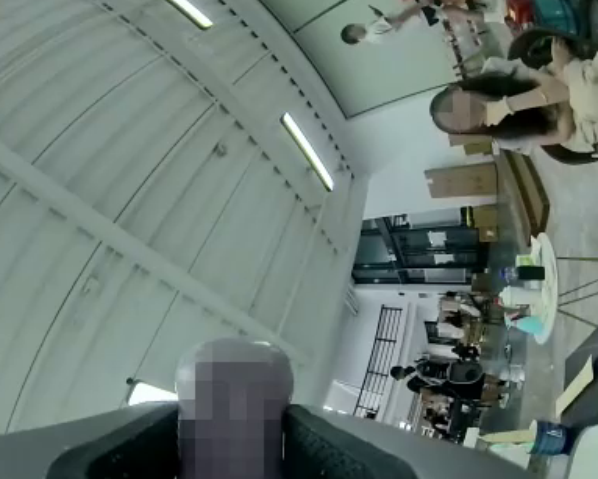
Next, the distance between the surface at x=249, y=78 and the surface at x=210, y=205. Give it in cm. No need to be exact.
196 cm
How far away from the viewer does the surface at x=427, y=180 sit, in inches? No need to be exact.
176 in
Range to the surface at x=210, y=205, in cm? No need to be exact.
208 cm
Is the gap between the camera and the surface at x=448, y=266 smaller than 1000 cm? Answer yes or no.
Yes
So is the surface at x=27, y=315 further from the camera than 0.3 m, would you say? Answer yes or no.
Yes
